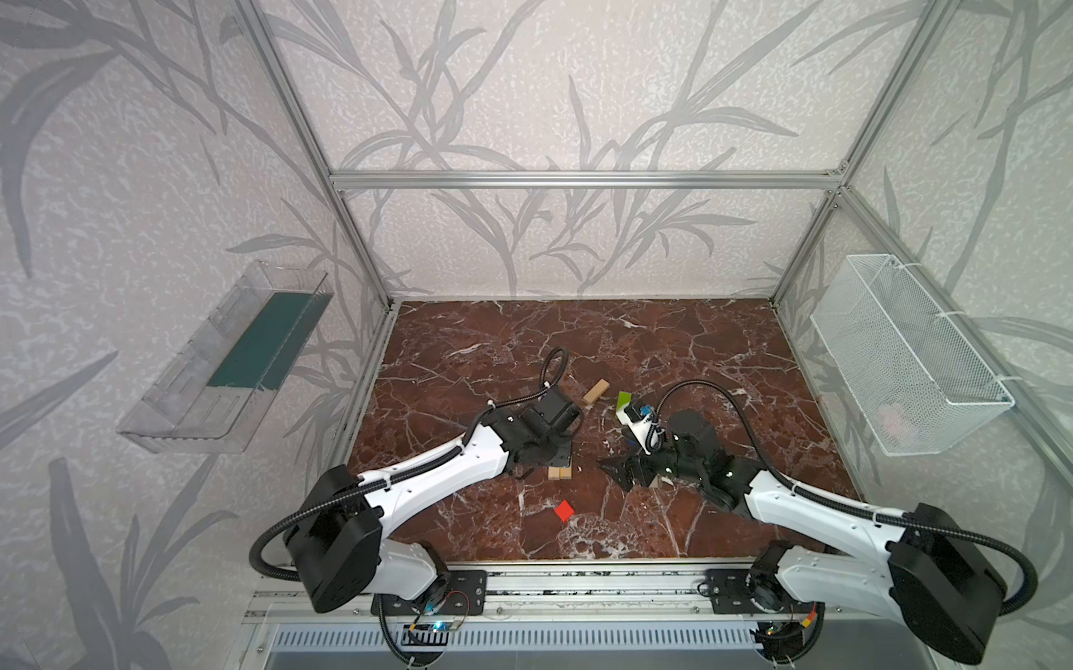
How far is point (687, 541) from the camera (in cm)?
81.4
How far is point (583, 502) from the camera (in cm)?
85.9
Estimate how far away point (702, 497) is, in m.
0.633
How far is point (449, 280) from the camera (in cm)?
122.8
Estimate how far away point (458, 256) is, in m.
1.166
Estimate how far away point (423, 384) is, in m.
1.055
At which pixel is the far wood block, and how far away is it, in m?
(597, 388), 1.027 m
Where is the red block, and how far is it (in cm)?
(564, 510), 84.7 cm
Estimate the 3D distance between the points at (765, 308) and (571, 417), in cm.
84.5
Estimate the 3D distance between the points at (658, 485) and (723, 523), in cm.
14.5
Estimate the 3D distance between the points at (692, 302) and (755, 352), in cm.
23.3
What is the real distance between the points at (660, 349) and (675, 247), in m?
0.291
